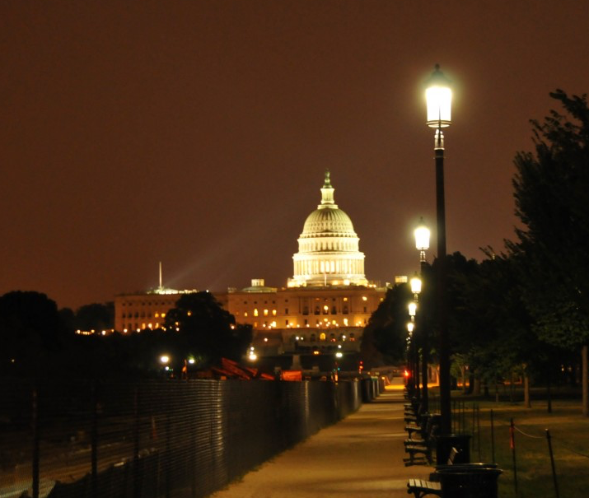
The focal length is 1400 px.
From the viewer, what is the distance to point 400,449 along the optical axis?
36103mm

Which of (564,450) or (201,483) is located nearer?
(201,483)

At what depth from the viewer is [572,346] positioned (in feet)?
145

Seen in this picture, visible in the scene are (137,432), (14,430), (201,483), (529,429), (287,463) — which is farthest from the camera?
(529,429)

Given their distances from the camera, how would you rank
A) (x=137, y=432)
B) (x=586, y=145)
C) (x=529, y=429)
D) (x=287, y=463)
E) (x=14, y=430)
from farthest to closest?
(x=529, y=429) → (x=586, y=145) → (x=287, y=463) → (x=137, y=432) → (x=14, y=430)

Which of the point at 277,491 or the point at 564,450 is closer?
the point at 277,491

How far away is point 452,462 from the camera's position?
18.1 meters

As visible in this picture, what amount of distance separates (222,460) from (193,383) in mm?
3097

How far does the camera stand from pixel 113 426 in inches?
645

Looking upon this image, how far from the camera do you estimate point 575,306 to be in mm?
38881

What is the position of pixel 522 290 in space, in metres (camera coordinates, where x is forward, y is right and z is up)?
(41.76, 6.83, -1.23)

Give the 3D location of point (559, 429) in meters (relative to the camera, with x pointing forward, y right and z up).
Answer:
(43.87, 8.34, -5.67)

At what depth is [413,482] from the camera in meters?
19.2

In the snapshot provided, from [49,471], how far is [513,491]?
11507mm

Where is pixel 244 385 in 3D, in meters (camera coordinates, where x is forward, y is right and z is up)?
(28.28, -1.02, -2.77)

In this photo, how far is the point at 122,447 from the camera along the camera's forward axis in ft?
55.4

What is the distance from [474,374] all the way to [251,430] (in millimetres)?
37860

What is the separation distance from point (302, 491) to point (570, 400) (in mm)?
56264

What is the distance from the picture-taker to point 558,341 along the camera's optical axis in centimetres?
4219

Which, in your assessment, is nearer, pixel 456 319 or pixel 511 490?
pixel 511 490

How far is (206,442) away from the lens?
22776 mm

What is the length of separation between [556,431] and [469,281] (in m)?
10.7

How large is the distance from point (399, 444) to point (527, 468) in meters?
11.4
